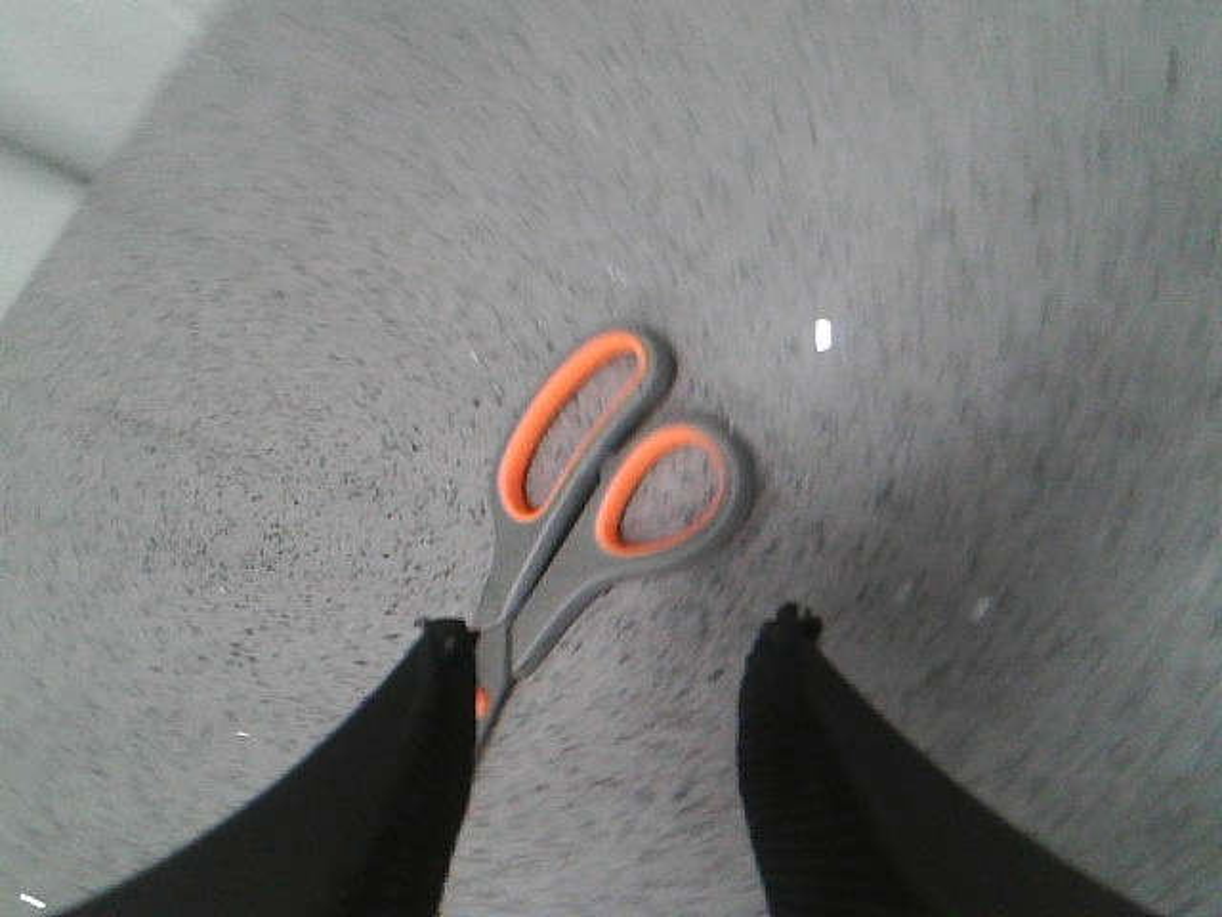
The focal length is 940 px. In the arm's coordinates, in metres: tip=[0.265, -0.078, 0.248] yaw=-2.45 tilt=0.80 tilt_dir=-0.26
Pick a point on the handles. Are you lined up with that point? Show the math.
Handles: at (623, 470)
Where the gripper would land if lowered vertically: (876, 691)
Gap right in the picture ≈ -0.066 m
Gap up in the picture ≈ 0.057 m
Picture right, in the arm's axes = (cos(yaw), sin(yaw)) = (cos(-2.45), sin(-2.45)) = (-0.770, -0.638)
Picture up, in the arm's axes = (-sin(yaw), cos(yaw)) = (0.638, -0.770)
Move = gap right × picture right + gap up × picture up = -0.066 × (-0.770, -0.638) + 0.057 × (0.638, -0.770) = (0.087, -0.002) m
Goal = tip + move = (0.265, -0.078) + (0.087, -0.002) = (0.352, -0.080) m
Distance to move = √(0.087² + (-0.002)²) = 0.087 m
Lined up (within 0.02 m)? 0.087 ≥ 0.02, so no
